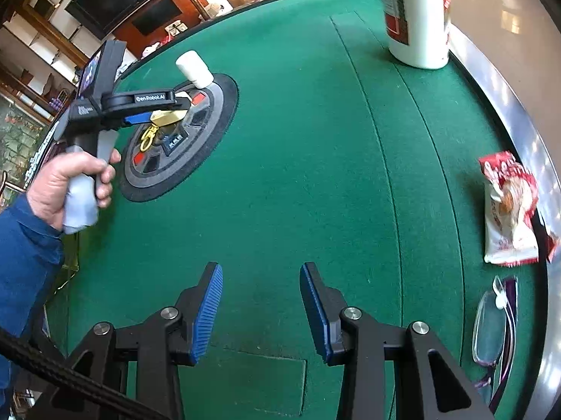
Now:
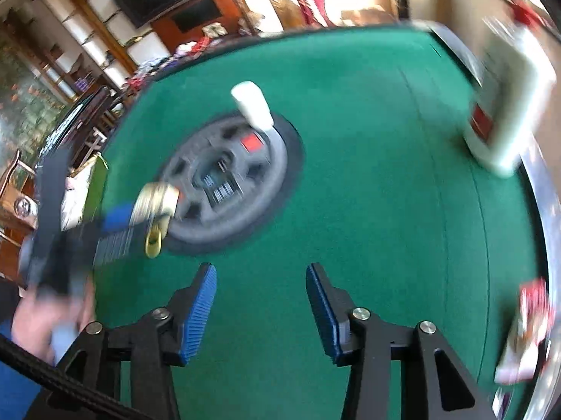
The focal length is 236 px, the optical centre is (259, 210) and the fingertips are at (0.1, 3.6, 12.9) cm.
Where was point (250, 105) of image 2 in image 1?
[191, 68]
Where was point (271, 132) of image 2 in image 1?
[212, 86]
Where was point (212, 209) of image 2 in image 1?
[167, 156]
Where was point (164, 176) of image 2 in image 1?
[130, 147]
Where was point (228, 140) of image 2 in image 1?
[180, 103]
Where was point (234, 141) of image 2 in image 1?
[185, 102]
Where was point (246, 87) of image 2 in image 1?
[188, 55]
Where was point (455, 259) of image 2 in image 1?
[395, 150]
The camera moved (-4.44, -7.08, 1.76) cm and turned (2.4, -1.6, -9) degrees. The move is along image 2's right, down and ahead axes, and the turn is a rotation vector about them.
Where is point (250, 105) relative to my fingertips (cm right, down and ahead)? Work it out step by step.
In image 1: (191, 68)
Lens distortion: too large to triangulate
Depth ~ 25.9 cm
Right of the camera ~ -1.1 cm
Down from the camera ~ -12.5 cm
Offset = (right, down, depth) - fingertips = (-1.1, -12.5, 25.9) - (0.1, 3.6, 12.9) = (-1.2, -16.1, 13.0) cm
Between the fingers? no
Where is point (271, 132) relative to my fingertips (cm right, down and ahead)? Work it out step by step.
In image 1: (212, 86)
Lens distortion: too large to triangulate
Depth ~ 29.0 cm
Right of the camera ~ 1.6 cm
Down from the camera ~ -9.9 cm
Offset = (right, down, depth) - fingertips = (1.6, -9.9, 29.0) - (0.1, 3.6, 12.9) = (1.5, -13.5, 16.1) cm
Between the fingers? no
